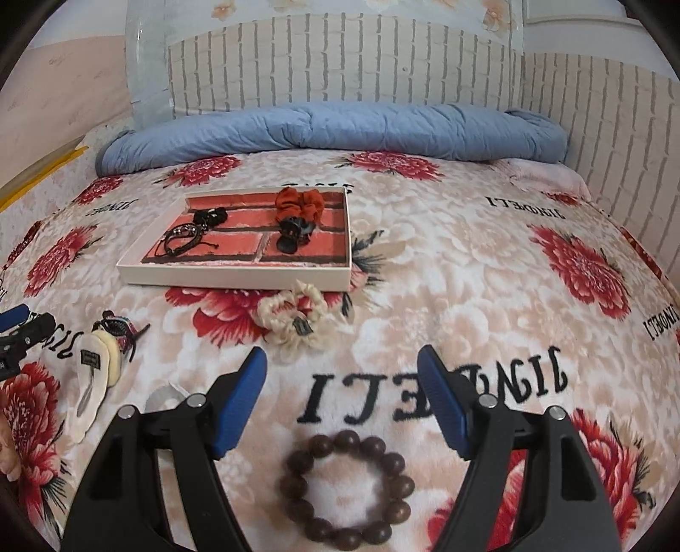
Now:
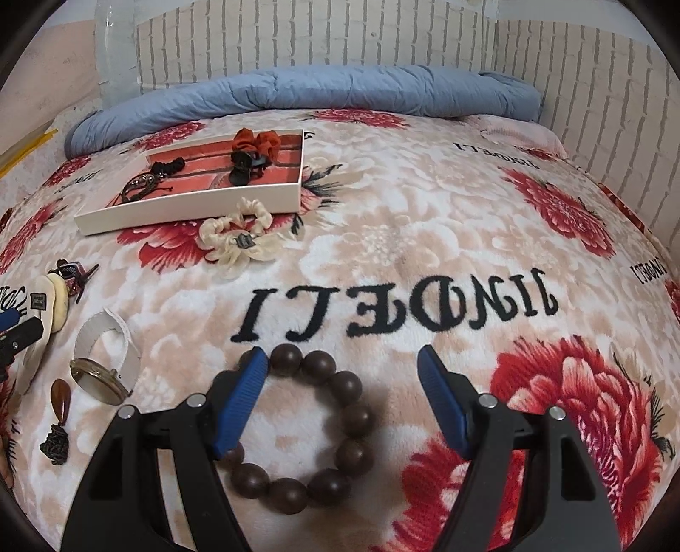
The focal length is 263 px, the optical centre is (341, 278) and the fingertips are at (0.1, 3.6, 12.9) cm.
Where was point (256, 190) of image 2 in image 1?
[310, 272]
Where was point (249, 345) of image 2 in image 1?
[313, 426]
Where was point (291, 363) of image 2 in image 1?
[351, 445]
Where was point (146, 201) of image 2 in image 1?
[196, 267]
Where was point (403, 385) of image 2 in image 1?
[435, 460]
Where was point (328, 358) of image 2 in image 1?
[381, 442]
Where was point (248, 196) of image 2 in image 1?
[302, 278]
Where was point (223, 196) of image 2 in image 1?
[277, 274]
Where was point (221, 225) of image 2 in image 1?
[276, 304]
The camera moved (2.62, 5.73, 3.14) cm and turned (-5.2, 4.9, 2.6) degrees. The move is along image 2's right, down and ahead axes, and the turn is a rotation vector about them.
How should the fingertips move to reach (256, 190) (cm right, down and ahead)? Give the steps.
Match in image 1: (310, 272)
Lens distortion: too large to triangulate
Depth ≈ 23.8 cm
Right of the camera ≈ -8.3 cm
Down from the camera ≈ -8.7 cm
From the fingertips = (right, down, depth) - fingertips = (-8.3, -8.7, 23.8) - (0.1, 3.6, 12.9) = (-8.4, -12.3, 10.9) cm
Between the fingers? no
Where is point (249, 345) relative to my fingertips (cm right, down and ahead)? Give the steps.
Match in image 1: (313, 426)
Lens distortion: too large to triangulate
Depth ≈ 15.6 cm
Right of the camera ≈ -5.8 cm
Down from the camera ≈ 4.2 cm
From the fingertips = (right, down, depth) - fingertips = (-5.8, 4.2, 15.6) - (0.1, 3.6, 12.9) = (-5.9, 0.6, 2.7) cm
Between the fingers? no
